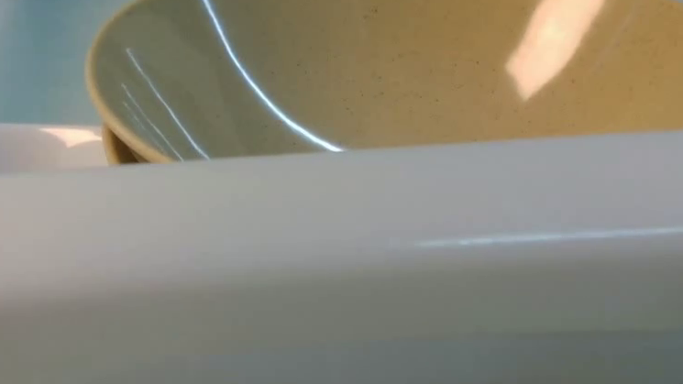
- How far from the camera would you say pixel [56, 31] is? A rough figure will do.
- 22 inches.
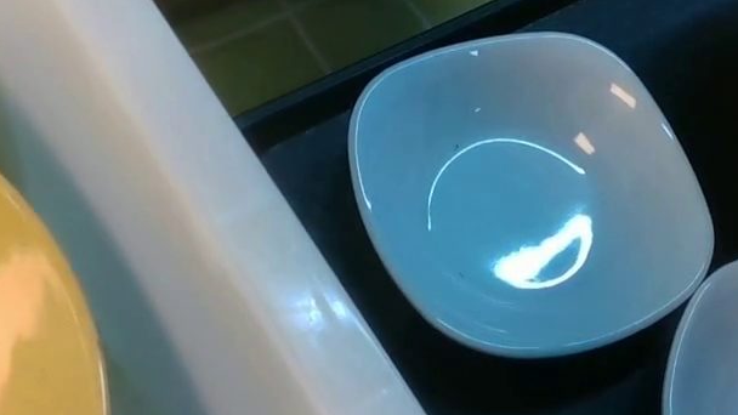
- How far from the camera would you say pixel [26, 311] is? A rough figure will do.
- 12 inches.
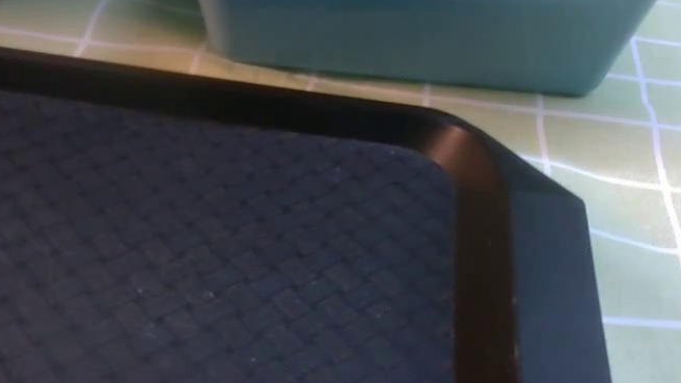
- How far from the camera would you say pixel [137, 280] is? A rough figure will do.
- 12 inches.
